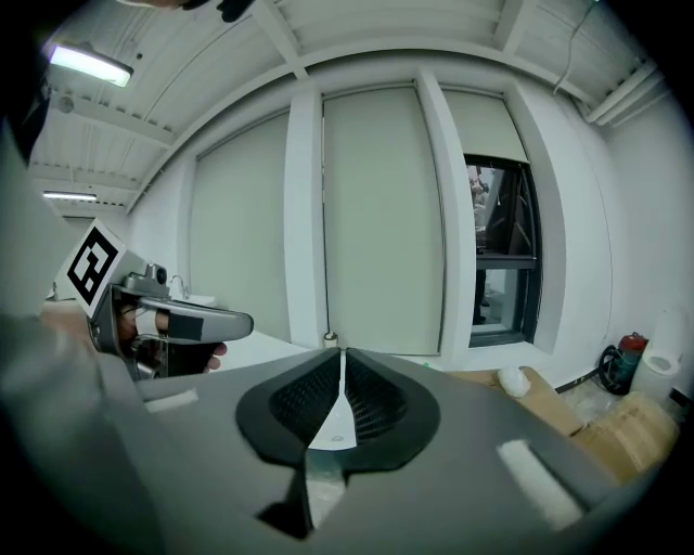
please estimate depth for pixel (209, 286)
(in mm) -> The camera is 1469 millimetres from pixel (209, 286).
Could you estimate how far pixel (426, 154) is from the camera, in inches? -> Depth: 35.7 inches.
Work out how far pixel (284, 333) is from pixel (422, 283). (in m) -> ~1.104 metres
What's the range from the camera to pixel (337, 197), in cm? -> Its depth is about 107.7 centimetres.
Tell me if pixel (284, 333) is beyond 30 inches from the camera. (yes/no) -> yes
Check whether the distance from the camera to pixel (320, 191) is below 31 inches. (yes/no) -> no
